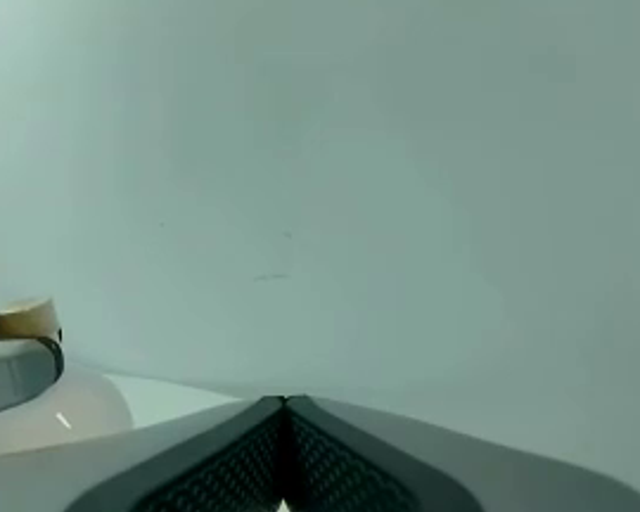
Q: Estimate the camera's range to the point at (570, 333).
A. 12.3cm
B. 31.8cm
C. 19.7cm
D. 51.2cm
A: B. 31.8cm
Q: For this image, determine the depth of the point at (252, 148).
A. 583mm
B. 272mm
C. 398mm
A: C. 398mm
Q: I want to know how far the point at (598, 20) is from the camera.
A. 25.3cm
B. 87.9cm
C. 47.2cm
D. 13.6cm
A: A. 25.3cm
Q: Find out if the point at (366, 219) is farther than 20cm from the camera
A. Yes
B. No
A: A. Yes
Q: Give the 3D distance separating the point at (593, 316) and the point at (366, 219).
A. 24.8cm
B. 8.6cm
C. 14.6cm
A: A. 24.8cm
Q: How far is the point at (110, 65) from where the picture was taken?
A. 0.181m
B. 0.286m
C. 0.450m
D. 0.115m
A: C. 0.450m
